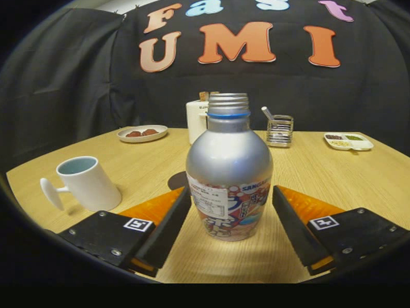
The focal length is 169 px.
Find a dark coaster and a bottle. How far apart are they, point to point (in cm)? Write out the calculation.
Dark coaster: pixel (178, 180), depth ≈ 30.1 cm
Bottle: pixel (229, 166), depth ≈ 11.4 cm
Offset across the image ≈ 12.2 cm
Depth offset = 30.1 − 11.4 = 18.7 cm
Straight-line distance = √(offset across the image² + depth offset²) = √(12.2² + 18.7²) = 22.3 cm
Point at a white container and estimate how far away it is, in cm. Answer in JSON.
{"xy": [196, 120], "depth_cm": 49.9}
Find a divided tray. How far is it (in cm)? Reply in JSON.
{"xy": [349, 141], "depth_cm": 47.9}
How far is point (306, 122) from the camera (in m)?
0.80
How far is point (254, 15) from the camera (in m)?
0.67
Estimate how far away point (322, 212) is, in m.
0.09
